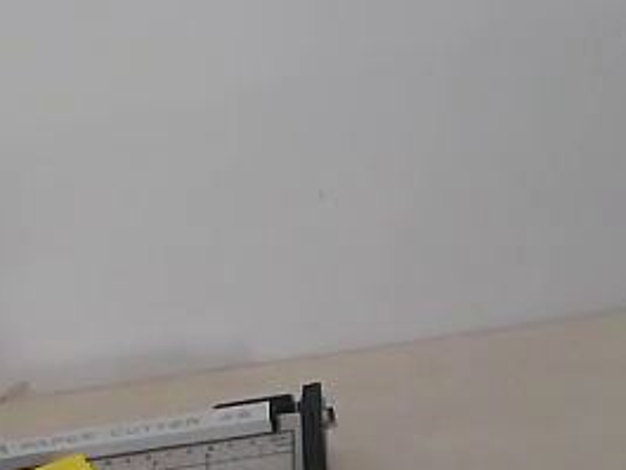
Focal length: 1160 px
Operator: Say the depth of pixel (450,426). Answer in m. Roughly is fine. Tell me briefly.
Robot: The distance between the lens and pixel (450,426) is 0.61 metres.
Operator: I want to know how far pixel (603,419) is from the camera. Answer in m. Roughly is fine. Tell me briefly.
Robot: The z-distance from the camera to pixel (603,419) is 0.59 metres.
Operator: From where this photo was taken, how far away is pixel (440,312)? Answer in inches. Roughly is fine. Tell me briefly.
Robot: From where the picture was taken, pixel (440,312) is about 28 inches away.
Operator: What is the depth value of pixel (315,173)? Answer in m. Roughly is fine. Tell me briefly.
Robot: Pixel (315,173) lies at roughly 0.67 metres from the camera.
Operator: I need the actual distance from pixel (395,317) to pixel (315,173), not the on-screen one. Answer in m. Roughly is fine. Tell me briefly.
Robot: The direct distance between pixel (395,317) and pixel (315,173) works out to 0.10 metres.
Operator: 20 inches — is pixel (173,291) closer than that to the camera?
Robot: no
